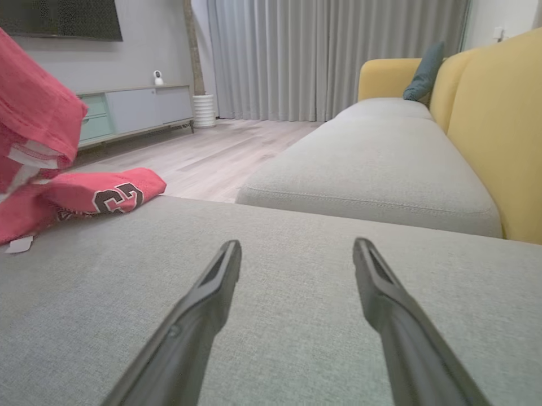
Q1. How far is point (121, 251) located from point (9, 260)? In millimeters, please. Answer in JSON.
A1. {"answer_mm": 137}

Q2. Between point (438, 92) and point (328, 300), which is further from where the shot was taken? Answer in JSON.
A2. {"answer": "point (438, 92)"}

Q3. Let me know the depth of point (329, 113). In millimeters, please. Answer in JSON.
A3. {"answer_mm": 3716}

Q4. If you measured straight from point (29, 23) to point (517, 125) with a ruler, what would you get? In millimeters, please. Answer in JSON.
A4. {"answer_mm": 2825}

